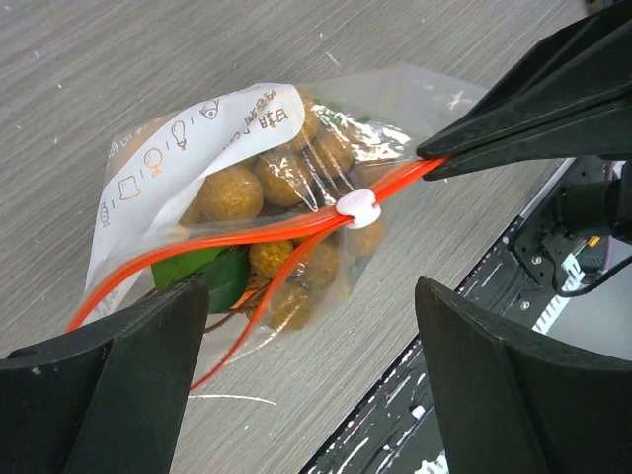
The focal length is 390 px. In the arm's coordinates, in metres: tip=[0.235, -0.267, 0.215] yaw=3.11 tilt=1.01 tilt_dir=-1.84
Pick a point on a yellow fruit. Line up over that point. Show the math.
Yellow fruit: at (231, 193)
Going straight down, the gripper lands at: (292, 281)
Gap right in the picture ≈ -0.029 m
Gap up in the picture ≈ 0.036 m
Picture right, in the arm's axes = (cos(yaw), sin(yaw)) = (cos(3.11), sin(3.11)) = (-1.000, 0.032)
Picture up, in the arm's axes = (-sin(yaw), cos(yaw)) = (-0.032, -1.000)
Move = gap right × picture right + gap up × picture up = -0.029 × (-1.000, 0.032) + 0.036 × (-0.032, -1.000) = (0.028, -0.037) m
Goal = tip + move = (0.235, -0.267) + (0.028, -0.037) = (0.263, -0.304) m
Distance to move = √(0.028² + (-0.037)²) = 0.046 m
Lined up to begin with (within 0.02 m)? 0.046 ≥ 0.02, so no
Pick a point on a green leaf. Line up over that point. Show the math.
Green leaf: at (227, 272)
Going straight down, the gripper lands at: (292, 281)
Gap right in the picture ≈ -0.029 m
Gap up in the picture ≈ 0.004 m
Picture right, in the arm's axes = (cos(yaw), sin(yaw)) = (cos(3.11), sin(3.11)) = (-1.000, 0.032)
Picture up, in the arm's axes = (-sin(yaw), cos(yaw)) = (-0.032, -1.000)
Move = gap right × picture right + gap up × picture up = -0.029 × (-1.000, 0.032) + 0.004 × (-0.032, -1.000) = (0.029, -0.005) m
Goal = tip + move = (0.235, -0.267) + (0.029, -0.005) = (0.264, -0.272) m
Distance to move = √(0.029² + (-0.005)²) = 0.029 m
Lined up to begin with (within 0.02 m)? 0.029 ≥ 0.02, so no
